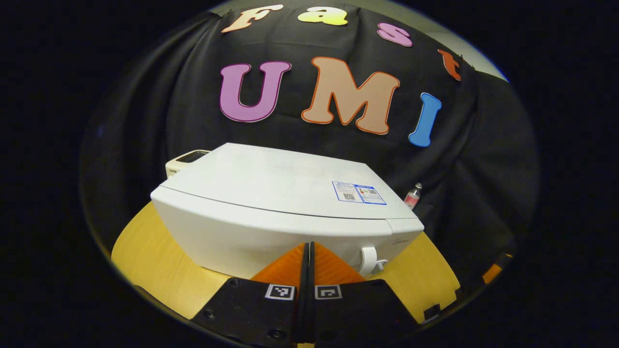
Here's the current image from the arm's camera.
The estimated depth of the bottle seen at 412,195 from the camera is 0.50 m.
Between the microwave seen at 285,203 and the bottle seen at 412,195, the distance is 0.54 m.
In this image, the depth of the microwave seen at 285,203 is roughly 0.17 m.
The camera's distance to the surface at 250,130 is greater than its distance to the surface at 318,189 by 0.34 m.
The distance between the camera and the handle seen at 368,260 comes out to 0.15 m.
From the lens, the surface at 184,212 is about 0.12 m away.
In this image, the depth of the surface at 287,274 is roughly 0.09 m.
The photo places the surface at 393,146 at a depth of 0.57 m.
